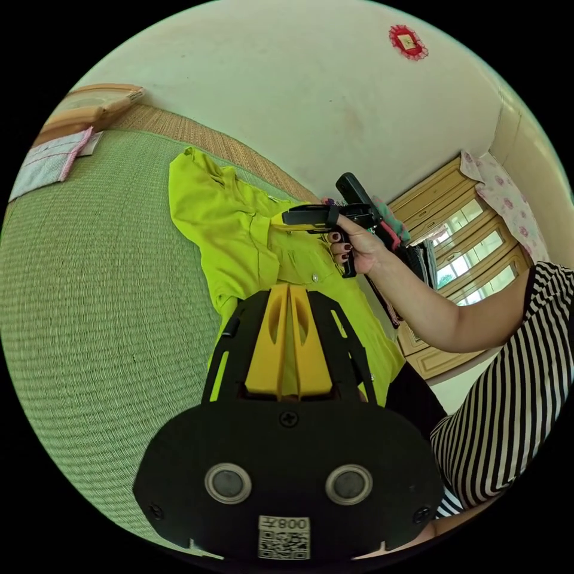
<question>Determine whether point 336,285 or point 355,157 is closer to the camera. Reply in plain English.</question>
<answer>Point 336,285, I think.</answer>
<question>closer to camera: point 378,377 or point 177,372? Reply in plain English.</question>
<answer>I'd say point 177,372.</answer>
<question>From where the camera stands, is point 167,339 or point 150,363 closer? Reply in plain English.</question>
<answer>Pretty sure it's point 150,363.</answer>
